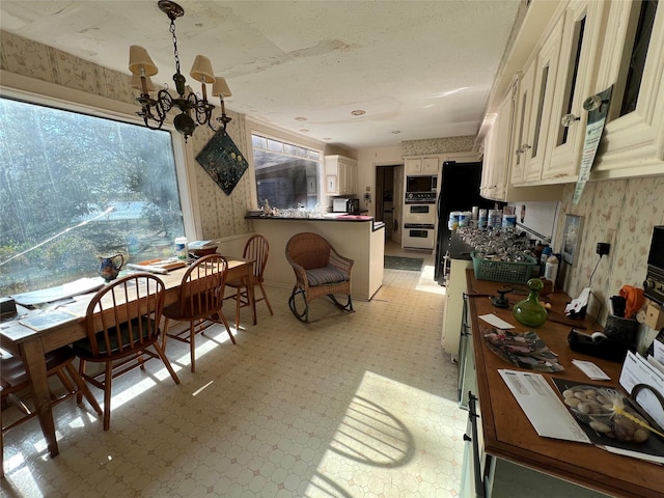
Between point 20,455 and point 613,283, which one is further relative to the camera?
point 20,455

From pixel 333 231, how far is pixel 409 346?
5.47ft

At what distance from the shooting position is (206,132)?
3.16 metres

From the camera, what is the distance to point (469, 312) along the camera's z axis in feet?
4.39

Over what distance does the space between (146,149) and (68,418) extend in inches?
91.9

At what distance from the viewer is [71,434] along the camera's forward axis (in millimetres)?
1637

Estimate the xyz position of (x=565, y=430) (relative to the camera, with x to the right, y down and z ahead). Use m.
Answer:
(0.57, 0.44, 0.65)

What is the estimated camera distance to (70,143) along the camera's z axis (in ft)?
7.02

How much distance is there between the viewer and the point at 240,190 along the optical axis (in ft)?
12.3

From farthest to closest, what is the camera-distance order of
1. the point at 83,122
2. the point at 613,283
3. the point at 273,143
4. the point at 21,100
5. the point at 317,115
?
1. the point at 273,143
2. the point at 317,115
3. the point at 83,122
4. the point at 21,100
5. the point at 613,283

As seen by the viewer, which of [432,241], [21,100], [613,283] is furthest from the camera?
[432,241]

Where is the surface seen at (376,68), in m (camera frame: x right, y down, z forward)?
(0.39, -1.59, 2.34)

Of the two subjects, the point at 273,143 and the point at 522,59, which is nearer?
the point at 522,59

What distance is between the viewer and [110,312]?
1.64m

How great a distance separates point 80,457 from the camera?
58.9 inches

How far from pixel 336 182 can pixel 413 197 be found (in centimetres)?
173

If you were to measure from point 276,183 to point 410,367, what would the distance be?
3.73 metres

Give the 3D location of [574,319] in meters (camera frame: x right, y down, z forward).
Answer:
(1.08, 0.31, 1.18)

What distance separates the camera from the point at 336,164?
5.80m

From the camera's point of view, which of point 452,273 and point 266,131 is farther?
point 266,131

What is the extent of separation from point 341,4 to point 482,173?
2.76 meters

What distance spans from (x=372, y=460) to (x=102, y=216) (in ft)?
9.35

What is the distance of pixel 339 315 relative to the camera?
3.08m
